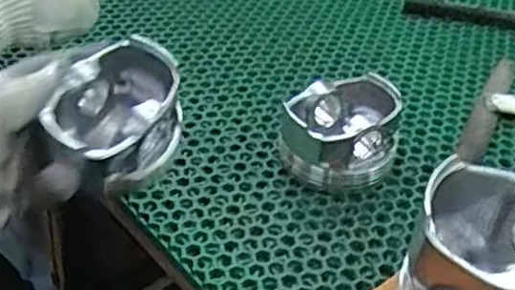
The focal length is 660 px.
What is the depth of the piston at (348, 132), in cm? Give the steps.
Edges: (278, 132), (397, 132)
True size: about 8.5 cm
Size in the image = 397 - 278 = 119 px
Depth = focal length * true size / size in the image = 660 * 8.5 / 119 = 47.1 cm
